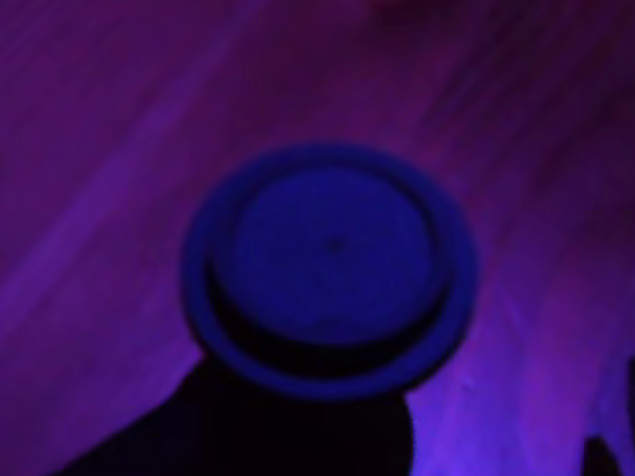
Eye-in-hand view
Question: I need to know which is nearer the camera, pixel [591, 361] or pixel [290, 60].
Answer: Pixel [591, 361].

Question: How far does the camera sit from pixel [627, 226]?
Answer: ~0.160 m.

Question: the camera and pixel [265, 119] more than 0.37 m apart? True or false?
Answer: False.

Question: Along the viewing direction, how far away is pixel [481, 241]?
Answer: ~0.158 m.

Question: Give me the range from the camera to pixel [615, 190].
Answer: ~0.164 m.

